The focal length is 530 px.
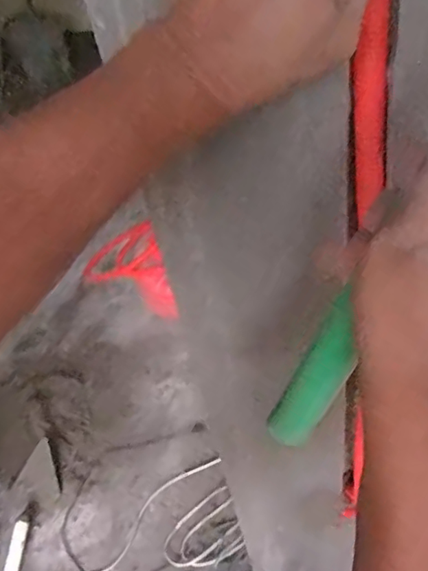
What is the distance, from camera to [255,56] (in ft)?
0.799

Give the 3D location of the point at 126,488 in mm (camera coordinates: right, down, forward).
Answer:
(-233, 554, 1453)

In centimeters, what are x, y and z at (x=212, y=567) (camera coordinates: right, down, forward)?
(-0.2, 69.0, 126.6)

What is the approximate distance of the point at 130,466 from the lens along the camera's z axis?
149.7cm

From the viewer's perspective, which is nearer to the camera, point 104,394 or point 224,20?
point 224,20

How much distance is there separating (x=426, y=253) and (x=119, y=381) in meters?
1.557

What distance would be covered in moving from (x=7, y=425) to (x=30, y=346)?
274mm

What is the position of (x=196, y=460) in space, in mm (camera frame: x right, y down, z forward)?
(-43, 482, 1448)

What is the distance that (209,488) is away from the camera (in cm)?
140.0

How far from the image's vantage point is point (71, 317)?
1896 mm

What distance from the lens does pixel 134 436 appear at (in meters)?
1.549

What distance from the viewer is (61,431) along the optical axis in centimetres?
159.1

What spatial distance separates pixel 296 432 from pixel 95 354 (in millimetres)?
1503

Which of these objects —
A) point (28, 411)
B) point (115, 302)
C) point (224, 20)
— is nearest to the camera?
point (224, 20)

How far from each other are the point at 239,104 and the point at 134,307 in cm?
166.1

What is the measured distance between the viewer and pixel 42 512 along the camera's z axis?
1436mm

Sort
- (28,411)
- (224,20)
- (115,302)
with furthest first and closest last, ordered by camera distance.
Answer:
1. (115,302)
2. (28,411)
3. (224,20)

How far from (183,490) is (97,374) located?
19.74 inches

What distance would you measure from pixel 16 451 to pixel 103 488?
11.68 inches

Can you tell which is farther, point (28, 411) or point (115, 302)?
point (115, 302)

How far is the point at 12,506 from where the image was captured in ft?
4.767

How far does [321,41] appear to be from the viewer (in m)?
0.245
